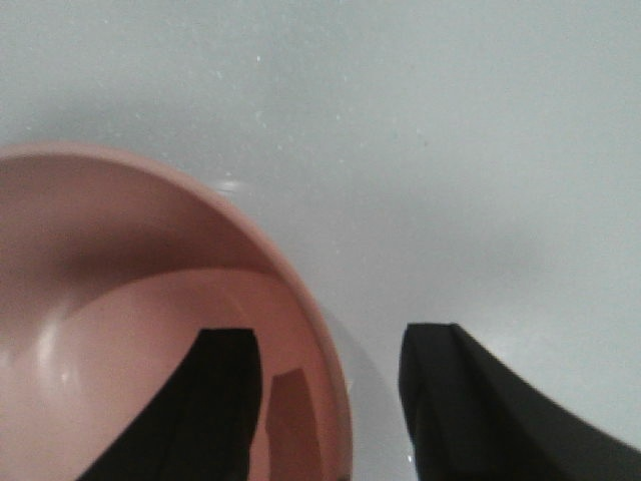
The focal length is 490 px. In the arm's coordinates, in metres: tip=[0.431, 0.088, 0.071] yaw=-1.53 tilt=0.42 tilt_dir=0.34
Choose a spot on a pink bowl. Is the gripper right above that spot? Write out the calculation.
Pink bowl: pixel (125, 258)
Spot straight below the gripper: (330, 363)
Gap right in the image ≈ -0.068 m
Gap up in the image ≈ 0.026 m
Image right, in the arm's axes = (cos(yaw), sin(yaw)) = (cos(-1.53), sin(-1.53)) = (0.041, -0.999)
Image up, in the arm's axes = (-sin(yaw), cos(yaw)) = (0.999, 0.041)
Move = gap right * image right + gap up * image up = -0.068 * (0.041, -0.999) + 0.026 * (0.999, 0.041) = (0.023, 0.069) m
New position = tip + move = (0.431, 0.088) + (0.023, 0.069) = (0.454, 0.157) m
Distance to move = sqrt(0.023^2 + 0.069^2) = 0.073 m
Lined up (within 0.02 m)? 0.073 >= 0.02, so no
